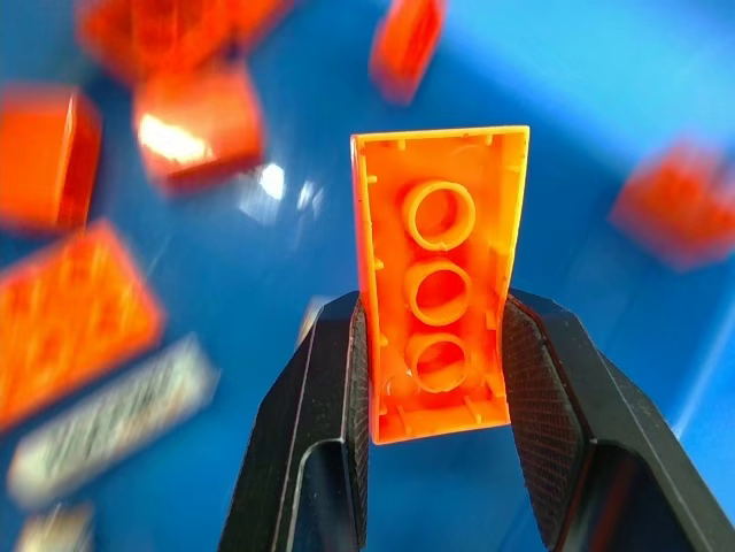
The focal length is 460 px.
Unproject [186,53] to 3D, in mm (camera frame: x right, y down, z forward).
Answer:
(-58, -73, 148)

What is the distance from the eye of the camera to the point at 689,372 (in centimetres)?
13.2

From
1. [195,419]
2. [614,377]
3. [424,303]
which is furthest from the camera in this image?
[195,419]

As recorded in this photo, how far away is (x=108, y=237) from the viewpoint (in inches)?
5.41

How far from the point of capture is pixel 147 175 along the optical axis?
14.6cm

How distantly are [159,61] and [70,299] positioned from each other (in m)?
0.080

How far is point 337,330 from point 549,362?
0.034 meters

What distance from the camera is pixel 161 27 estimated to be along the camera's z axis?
0.146m

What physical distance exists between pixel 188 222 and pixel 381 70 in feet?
0.286

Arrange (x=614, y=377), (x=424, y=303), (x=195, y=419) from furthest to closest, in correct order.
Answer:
(x=195, y=419)
(x=424, y=303)
(x=614, y=377)

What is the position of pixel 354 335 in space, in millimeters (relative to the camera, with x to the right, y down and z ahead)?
(-1, 10, 78)

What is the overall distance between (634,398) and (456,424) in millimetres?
41

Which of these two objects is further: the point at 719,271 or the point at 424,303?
the point at 719,271

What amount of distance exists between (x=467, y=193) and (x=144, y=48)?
12.2cm

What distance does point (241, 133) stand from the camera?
0.146 metres

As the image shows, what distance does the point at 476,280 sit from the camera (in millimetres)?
94

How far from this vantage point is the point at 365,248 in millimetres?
89

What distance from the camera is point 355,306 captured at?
0.087m

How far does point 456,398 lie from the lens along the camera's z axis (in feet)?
0.328

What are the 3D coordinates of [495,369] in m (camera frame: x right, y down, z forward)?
(0.029, 0.020, 0.098)

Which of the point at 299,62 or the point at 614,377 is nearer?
the point at 614,377

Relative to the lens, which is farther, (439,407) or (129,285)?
(129,285)
